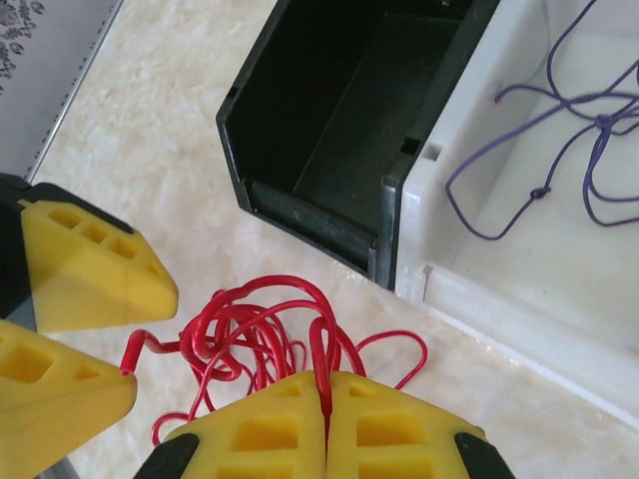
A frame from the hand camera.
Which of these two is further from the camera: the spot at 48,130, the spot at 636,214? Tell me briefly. The spot at 48,130, it's more distant.
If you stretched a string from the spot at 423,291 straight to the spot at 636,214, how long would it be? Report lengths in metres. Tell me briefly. My estimate is 0.103 m.
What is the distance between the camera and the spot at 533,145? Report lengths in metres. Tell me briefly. 0.204 m, roughly.
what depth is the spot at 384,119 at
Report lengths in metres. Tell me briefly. Somewhere near 0.254 m.
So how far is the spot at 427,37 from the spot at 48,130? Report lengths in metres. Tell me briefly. approx 0.558 m
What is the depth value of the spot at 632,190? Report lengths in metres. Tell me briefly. Estimated at 0.179 m.
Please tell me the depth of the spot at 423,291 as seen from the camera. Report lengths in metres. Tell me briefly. 0.177 m or so.
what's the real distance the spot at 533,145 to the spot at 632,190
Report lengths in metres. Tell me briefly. Close to 0.049 m.
